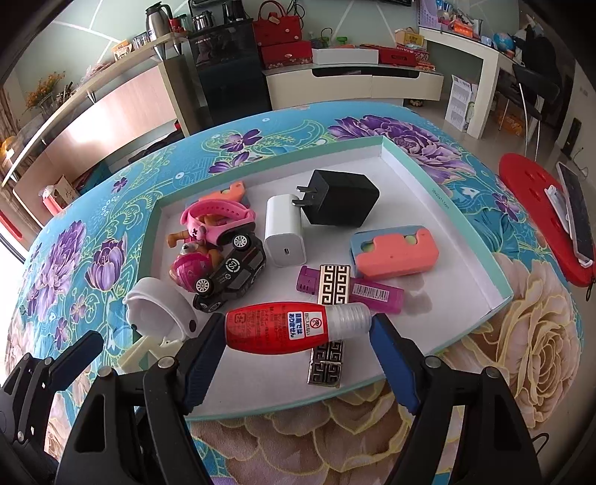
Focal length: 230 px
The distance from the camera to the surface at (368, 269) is 15.9 cm.
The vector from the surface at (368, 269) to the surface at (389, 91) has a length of 156.9 cm.
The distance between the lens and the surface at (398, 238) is 16.6 cm.
